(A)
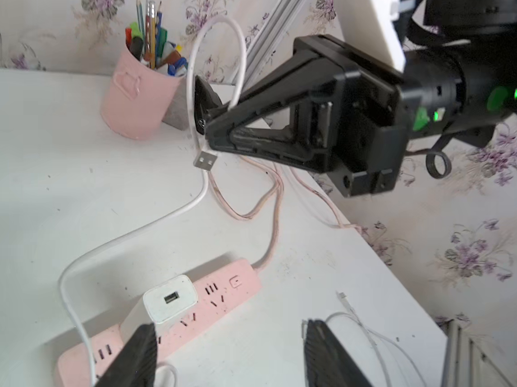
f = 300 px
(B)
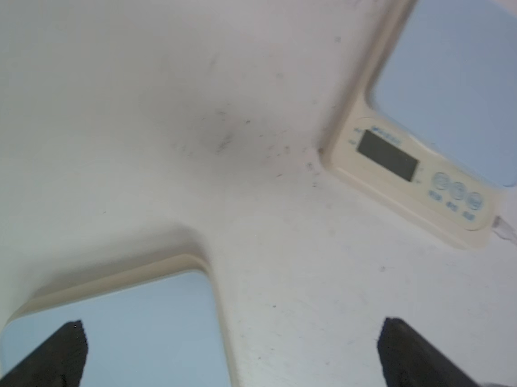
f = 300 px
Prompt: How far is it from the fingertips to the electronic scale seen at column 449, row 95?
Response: About 23.0 centimeters.

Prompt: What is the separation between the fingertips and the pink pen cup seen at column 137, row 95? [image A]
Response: About 37.5 centimeters.

